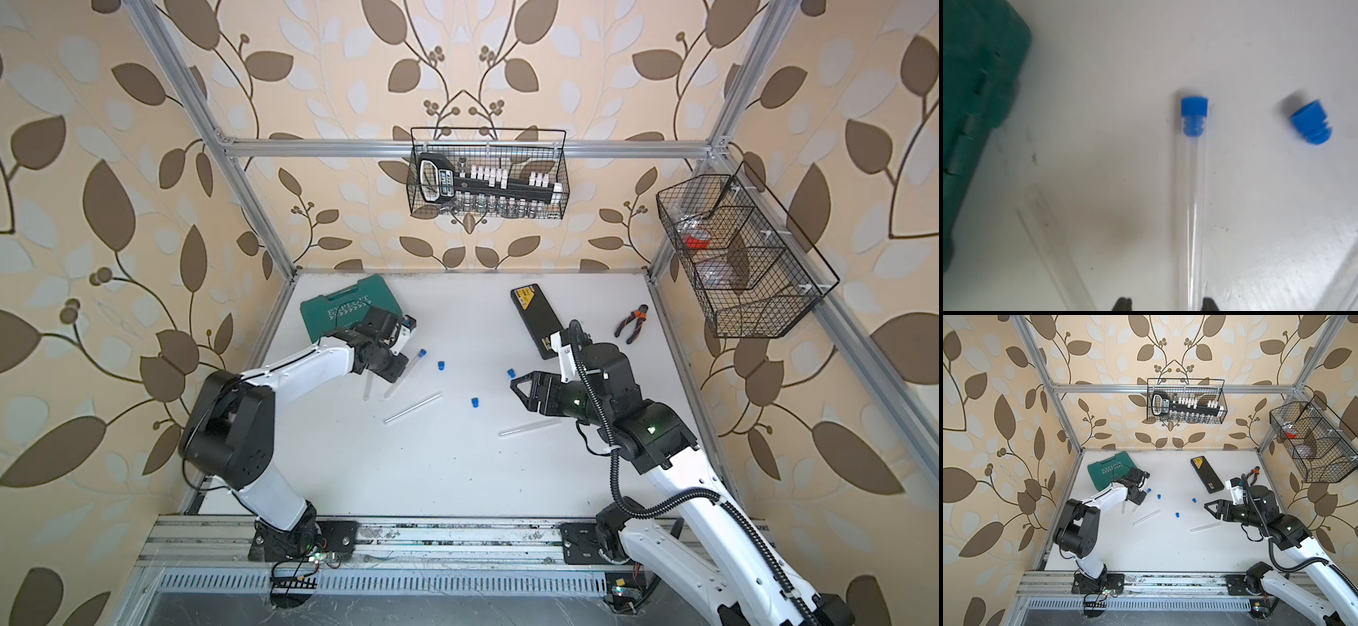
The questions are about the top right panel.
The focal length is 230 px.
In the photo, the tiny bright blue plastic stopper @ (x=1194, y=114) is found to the right of the gripper.
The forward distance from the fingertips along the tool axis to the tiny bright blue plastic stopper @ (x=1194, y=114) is 7.3 centimeters.
